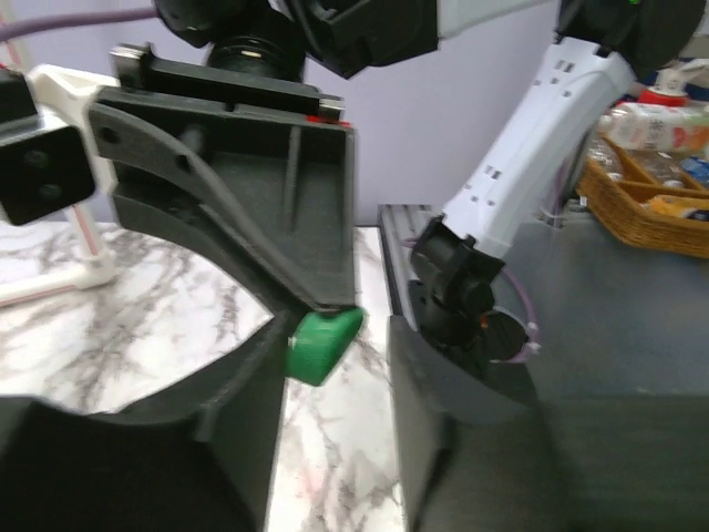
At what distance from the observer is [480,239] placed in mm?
403

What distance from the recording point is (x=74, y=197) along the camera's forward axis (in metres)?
0.20

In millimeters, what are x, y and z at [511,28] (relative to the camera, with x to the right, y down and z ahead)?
(214, -340, 602)

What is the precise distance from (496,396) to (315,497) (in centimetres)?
34.1

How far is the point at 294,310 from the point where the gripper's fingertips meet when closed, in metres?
0.02

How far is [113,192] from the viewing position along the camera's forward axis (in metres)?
0.18

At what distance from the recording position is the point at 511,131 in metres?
0.40

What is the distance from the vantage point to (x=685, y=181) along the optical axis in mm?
794

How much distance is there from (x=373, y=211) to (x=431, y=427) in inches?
27.75

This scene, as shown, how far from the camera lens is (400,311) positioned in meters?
0.56

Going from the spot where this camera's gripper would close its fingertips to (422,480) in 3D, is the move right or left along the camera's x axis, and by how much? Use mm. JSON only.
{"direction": "right", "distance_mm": 20}

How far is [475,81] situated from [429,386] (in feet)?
2.15

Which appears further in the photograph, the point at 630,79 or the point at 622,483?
the point at 630,79

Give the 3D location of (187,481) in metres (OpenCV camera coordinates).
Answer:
(-0.026, 0.032, 0.065)

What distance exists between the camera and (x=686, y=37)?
0.34m

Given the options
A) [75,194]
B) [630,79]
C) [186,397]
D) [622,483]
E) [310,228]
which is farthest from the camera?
[630,79]

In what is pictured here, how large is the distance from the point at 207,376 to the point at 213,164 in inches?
4.01

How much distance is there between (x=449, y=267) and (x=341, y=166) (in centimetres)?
26.1

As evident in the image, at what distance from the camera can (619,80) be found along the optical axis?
1.158 feet

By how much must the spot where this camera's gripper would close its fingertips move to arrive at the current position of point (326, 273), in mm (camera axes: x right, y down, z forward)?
(-4, -18, -7)

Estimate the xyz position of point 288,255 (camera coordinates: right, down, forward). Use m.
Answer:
(-0.023, -0.005, 0.145)

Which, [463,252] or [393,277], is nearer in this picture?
[463,252]

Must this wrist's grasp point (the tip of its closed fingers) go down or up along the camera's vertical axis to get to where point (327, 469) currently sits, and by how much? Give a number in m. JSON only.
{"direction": "down", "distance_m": 0.160}

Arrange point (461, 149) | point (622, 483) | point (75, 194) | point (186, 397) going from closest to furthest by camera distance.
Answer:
1. point (622, 483)
2. point (186, 397)
3. point (75, 194)
4. point (461, 149)

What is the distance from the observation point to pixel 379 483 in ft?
1.26

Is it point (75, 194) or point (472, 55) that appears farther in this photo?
point (472, 55)

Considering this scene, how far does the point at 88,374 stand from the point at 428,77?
581mm
